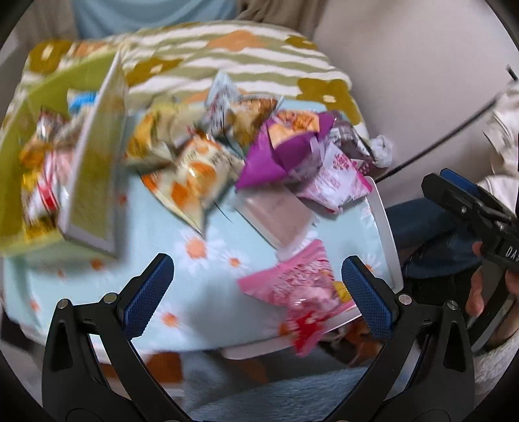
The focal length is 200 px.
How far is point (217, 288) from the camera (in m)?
0.223
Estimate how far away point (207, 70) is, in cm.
62.6
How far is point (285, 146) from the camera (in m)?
0.207
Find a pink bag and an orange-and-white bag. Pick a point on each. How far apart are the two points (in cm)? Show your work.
Pink bag: at (298, 286), depth ≈ 20.9 cm
Orange-and-white bag: at (191, 175), depth ≈ 22.1 cm
Difference in the image plane ≈ 17.6 cm
Depth difference = 22.1 - 20.9 = 1.2 cm
Total distance = √(difference in the image plane² + depth difference²) = √(17.6² + 1.2²) = 17.6 cm
